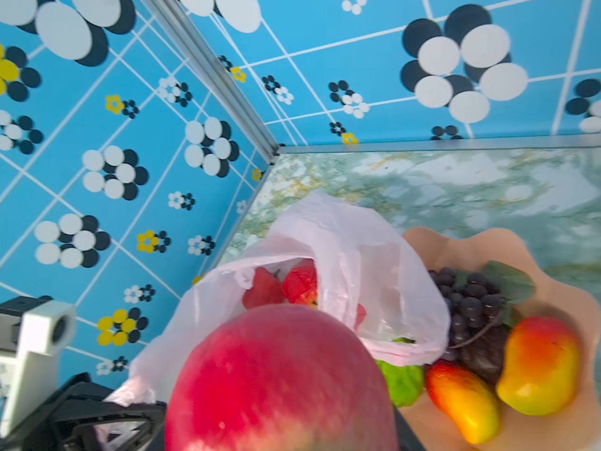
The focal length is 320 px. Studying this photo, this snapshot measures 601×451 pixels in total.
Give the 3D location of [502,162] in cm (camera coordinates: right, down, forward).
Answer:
(28.6, -8.3, 48.3)

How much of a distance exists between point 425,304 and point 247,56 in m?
0.570

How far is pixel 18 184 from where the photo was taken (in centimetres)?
48.6

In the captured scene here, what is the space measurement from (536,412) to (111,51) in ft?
2.492

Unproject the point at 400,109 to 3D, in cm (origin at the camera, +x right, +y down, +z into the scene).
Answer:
(17.4, -19.0, 58.3)

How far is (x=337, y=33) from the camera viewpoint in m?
0.526

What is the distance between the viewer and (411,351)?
265mm

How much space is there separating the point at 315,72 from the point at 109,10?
1.264ft

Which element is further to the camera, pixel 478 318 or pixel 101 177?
pixel 101 177

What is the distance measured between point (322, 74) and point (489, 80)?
0.870 feet

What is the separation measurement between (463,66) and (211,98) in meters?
0.506

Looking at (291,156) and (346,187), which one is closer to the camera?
(346,187)

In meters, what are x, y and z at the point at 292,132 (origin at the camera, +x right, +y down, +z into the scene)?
(-0.019, -0.210, 0.782)

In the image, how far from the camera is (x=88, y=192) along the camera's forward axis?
0.564 m

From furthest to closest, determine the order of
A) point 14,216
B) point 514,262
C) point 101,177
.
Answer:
point 101,177 > point 14,216 > point 514,262

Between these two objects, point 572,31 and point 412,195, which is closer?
point 572,31

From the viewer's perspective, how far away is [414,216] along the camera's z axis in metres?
0.506

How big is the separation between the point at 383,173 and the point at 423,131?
0.101 m

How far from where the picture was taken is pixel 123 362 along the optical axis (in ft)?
2.117

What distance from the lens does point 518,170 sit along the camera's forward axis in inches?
18.26

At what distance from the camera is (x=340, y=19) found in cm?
50.2

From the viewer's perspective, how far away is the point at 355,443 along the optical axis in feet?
0.216

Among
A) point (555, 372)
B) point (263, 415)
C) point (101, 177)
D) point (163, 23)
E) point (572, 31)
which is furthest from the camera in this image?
point (163, 23)
